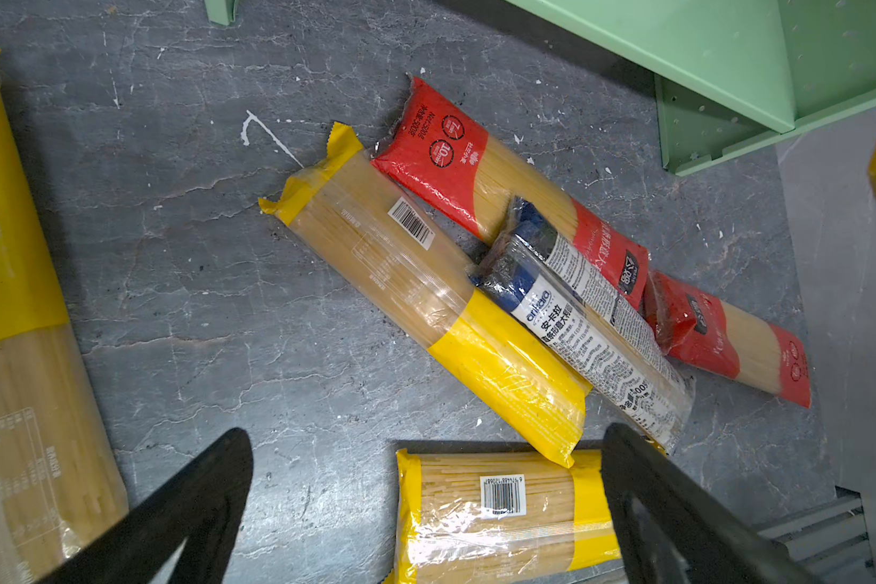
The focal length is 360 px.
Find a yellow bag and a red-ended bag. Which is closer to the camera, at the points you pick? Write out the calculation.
Yellow bag: pixel (341, 205), depth ≈ 24.8 cm
Red-ended bag: pixel (444, 156), depth ≈ 29.0 cm
Compare the depths: 24.8 < 29.0
Closer: yellow bag
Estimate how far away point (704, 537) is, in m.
0.062
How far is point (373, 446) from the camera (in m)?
0.256
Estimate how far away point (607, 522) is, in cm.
29.0
